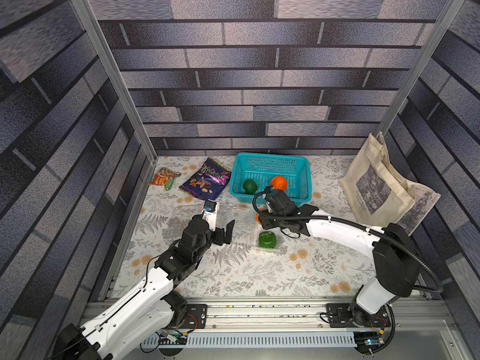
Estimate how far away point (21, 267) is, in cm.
54.7
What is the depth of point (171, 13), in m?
0.76
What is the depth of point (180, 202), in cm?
105.2
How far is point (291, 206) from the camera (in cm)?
68.3
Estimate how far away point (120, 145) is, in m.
0.97
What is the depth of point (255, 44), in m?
0.85
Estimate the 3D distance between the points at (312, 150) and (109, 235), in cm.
105.3
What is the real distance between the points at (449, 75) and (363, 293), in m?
0.77
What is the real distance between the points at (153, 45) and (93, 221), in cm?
68.1
